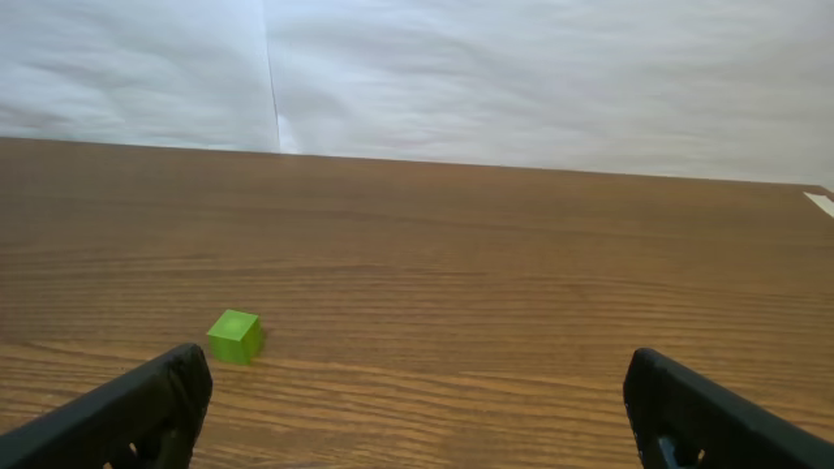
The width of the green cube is 0.039 meters.
